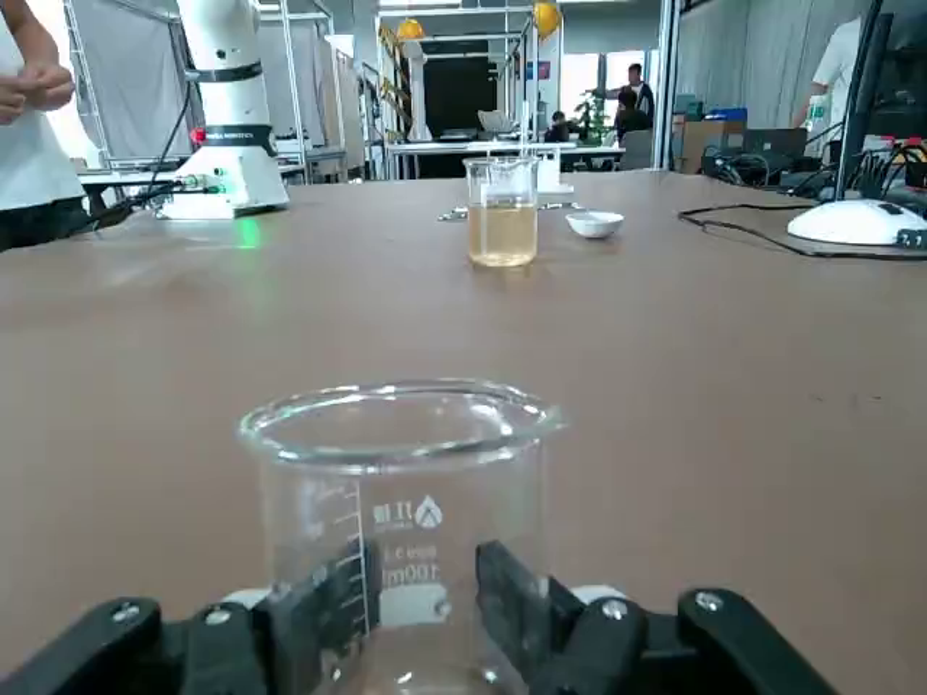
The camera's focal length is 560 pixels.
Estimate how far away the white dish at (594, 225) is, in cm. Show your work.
Actual size ≈ 6.0 cm
Opposite edges: (569, 224), (622, 224)
Size in pixels = 622 - 569 = 53 px
Distance = focal length × actual size / size in pixels = 560 × 6.0 / 53 = 63.4 cm
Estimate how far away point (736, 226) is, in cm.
72.4
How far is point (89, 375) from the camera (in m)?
0.327
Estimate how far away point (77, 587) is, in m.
0.170
